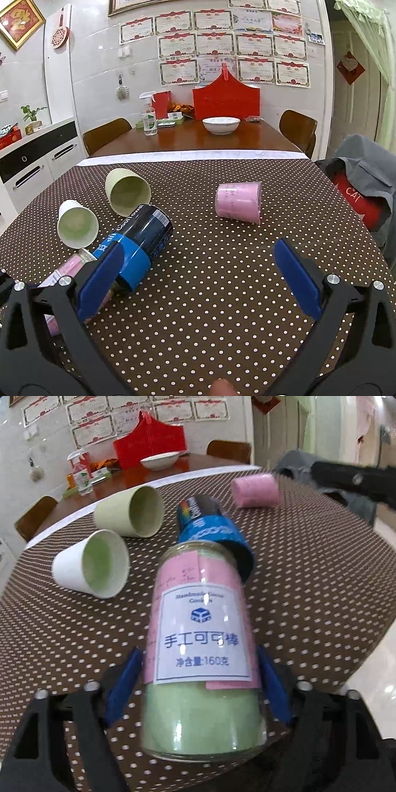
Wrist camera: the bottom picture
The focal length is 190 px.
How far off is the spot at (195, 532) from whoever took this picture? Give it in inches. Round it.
Close to 6in.
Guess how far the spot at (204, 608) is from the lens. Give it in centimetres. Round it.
Estimated at 9cm.
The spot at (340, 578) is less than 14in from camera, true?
Yes.
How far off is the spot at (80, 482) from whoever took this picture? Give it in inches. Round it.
22in.
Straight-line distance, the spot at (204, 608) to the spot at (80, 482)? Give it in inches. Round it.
33in or so.
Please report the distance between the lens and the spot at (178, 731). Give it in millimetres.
It's about 61mm away.
